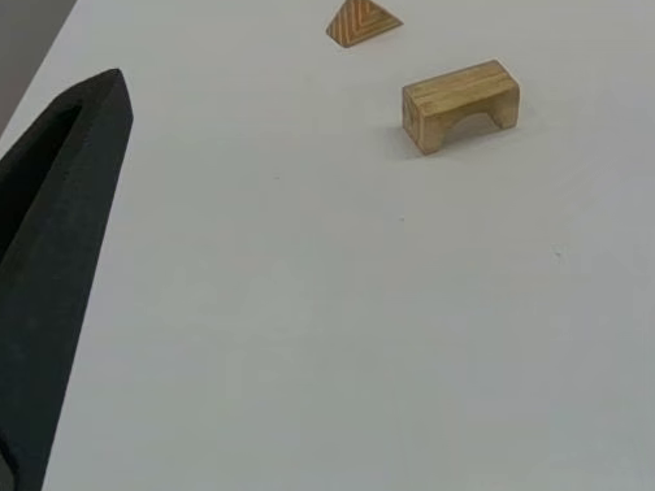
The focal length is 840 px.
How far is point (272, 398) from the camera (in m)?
0.359
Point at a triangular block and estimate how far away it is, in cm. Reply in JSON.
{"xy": [363, 18], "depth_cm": 55.7}
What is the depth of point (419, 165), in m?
0.467
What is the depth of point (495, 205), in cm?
44.3
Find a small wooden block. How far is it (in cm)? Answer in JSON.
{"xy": [478, 90], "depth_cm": 46.9}
